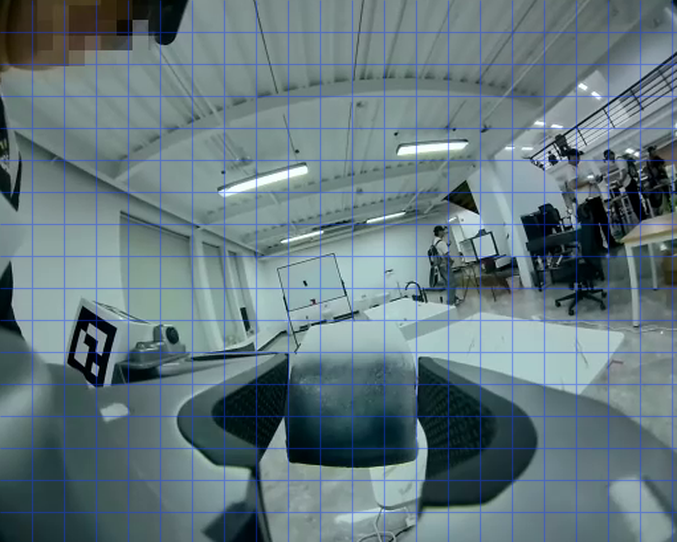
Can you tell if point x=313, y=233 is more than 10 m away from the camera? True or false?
false
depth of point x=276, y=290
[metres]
5.01 m
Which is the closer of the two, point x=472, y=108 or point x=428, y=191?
point x=472, y=108
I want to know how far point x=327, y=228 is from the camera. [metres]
4.84 m
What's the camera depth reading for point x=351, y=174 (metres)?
3.40 m
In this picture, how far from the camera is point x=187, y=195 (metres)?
2.57 m
